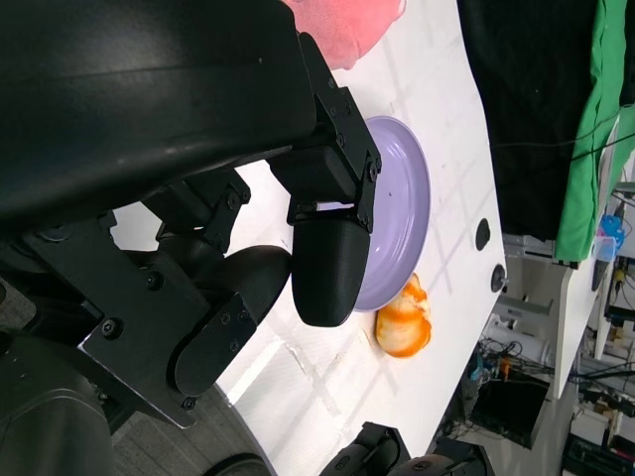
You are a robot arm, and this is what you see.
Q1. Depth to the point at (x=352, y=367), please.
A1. I'd say 45.2 cm.

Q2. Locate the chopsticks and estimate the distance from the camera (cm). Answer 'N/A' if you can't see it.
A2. N/A

